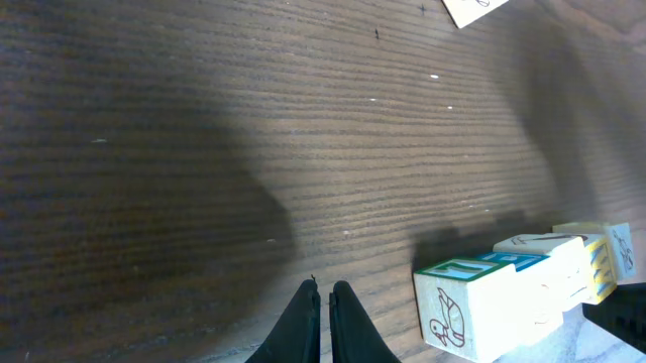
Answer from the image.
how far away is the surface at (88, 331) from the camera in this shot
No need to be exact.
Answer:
8 centimetres.
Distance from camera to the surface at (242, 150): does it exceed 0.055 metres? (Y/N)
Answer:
Y.
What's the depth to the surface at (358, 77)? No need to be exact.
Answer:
14 centimetres.
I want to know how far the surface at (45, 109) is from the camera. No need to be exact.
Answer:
8 centimetres.
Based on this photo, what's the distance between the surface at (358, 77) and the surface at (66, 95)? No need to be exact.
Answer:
10 centimetres.
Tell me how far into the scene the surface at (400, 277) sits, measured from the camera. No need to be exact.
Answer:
14 centimetres.
